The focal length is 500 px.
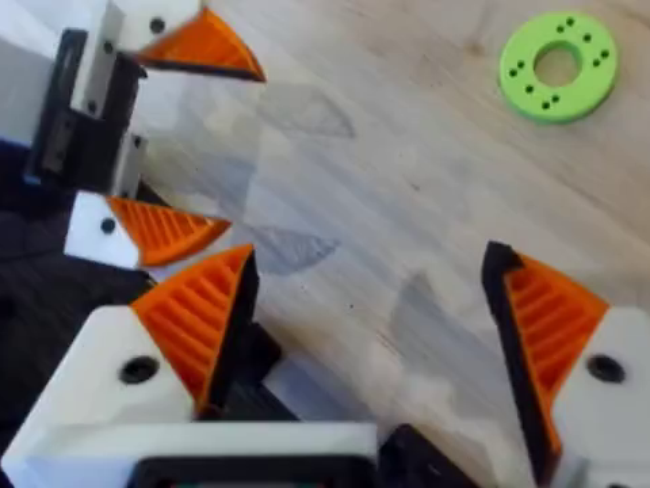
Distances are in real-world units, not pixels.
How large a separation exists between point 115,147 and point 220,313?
8.25 inches

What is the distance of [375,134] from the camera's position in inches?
17.66

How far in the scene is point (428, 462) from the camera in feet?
1.33

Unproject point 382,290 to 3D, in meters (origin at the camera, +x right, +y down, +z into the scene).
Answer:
(0.052, 0.042, 0.445)

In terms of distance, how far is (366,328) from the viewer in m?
0.45

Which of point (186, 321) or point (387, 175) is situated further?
point (387, 175)

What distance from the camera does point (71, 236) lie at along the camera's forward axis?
0.32 meters

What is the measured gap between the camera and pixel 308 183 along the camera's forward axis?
470mm

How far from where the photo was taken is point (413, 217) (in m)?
0.44

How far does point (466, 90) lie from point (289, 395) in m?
0.32

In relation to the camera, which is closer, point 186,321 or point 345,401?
point 186,321

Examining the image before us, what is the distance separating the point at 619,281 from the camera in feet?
1.25

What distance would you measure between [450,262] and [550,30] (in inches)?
8.05

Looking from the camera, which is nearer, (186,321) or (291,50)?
(186,321)

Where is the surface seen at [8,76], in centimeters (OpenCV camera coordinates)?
(-18.3, -9.8, 30.1)

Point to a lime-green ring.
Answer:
(558, 67)

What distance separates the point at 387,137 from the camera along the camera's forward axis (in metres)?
0.45

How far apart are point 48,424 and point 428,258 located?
1.123 ft
